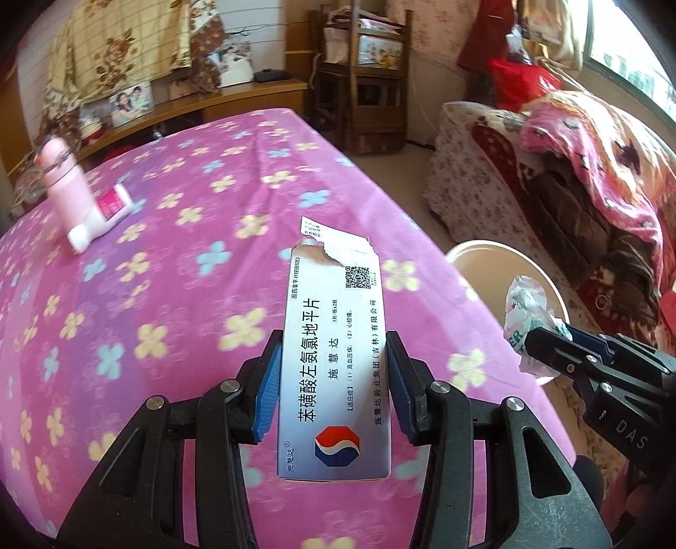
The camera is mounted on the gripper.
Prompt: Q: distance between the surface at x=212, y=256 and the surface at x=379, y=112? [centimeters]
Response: 130.0 centimeters

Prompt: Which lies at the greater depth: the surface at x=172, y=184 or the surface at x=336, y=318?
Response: The surface at x=172, y=184

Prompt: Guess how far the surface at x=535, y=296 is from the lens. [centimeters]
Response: 12.3 centimeters

